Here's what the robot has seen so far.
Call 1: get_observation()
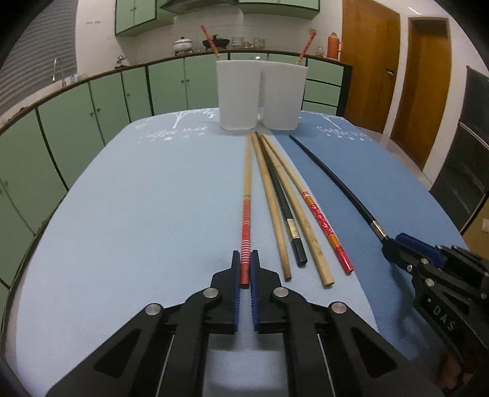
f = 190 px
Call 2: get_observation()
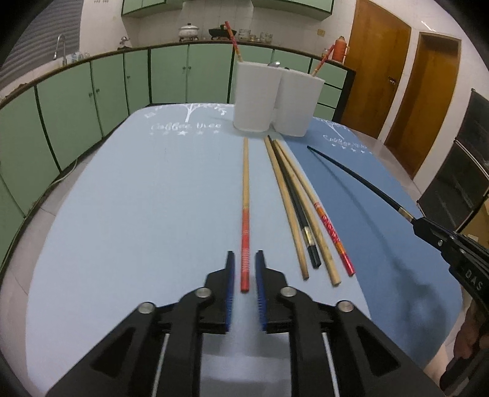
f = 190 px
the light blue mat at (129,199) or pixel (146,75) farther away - pixel (146,75)
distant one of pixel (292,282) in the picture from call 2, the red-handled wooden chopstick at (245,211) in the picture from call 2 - the red-handled wooden chopstick at (245,211) in the picture from call 2
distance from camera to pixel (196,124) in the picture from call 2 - 31.3 cm
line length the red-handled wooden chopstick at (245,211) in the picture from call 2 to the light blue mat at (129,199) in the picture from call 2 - 12.9 cm
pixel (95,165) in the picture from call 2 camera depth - 21.0 cm
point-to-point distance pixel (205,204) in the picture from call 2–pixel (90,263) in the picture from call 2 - 13.0 cm
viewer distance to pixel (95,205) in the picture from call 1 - 16.8 cm
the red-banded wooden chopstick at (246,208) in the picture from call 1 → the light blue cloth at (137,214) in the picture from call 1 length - 10.4 cm
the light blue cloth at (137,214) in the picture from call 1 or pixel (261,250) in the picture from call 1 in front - pixel (261,250) in the picture from call 1
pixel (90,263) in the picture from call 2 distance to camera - 12.0 cm
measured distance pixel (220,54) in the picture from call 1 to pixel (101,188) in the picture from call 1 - 185.1 cm
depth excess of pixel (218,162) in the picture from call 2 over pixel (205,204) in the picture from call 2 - 5.2 cm
